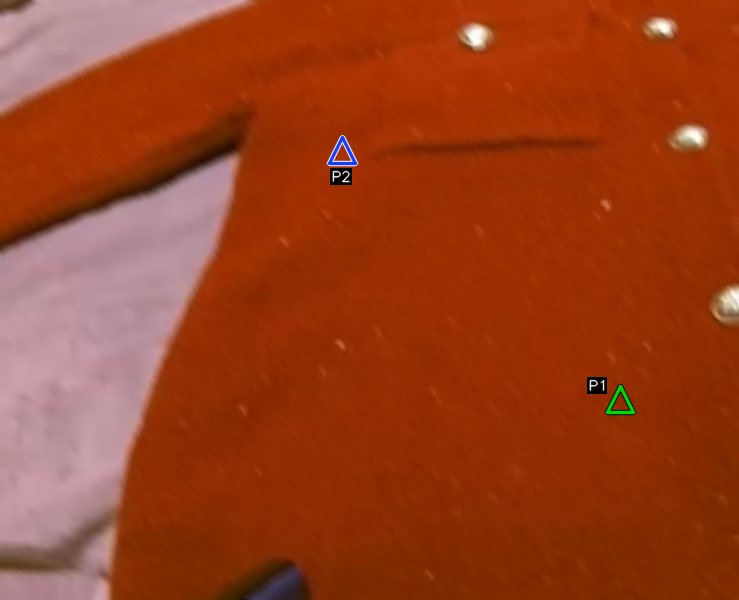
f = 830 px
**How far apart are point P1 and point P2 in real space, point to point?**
Roughly 0.197 metres.

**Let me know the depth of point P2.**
Roughly 0.405 metres.

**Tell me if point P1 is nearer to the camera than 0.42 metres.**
Yes.

